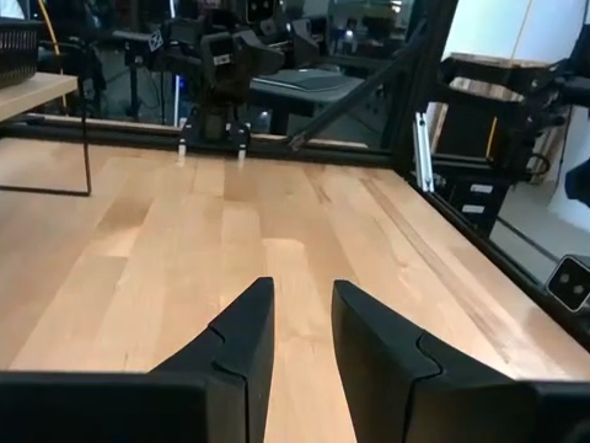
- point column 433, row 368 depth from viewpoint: 0.063 m
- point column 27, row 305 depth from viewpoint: 0.314 m
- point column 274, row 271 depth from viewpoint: 0.424 m
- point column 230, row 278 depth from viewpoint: 0.399 m
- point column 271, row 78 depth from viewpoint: 1.175 m
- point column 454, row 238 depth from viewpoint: 0.574 m
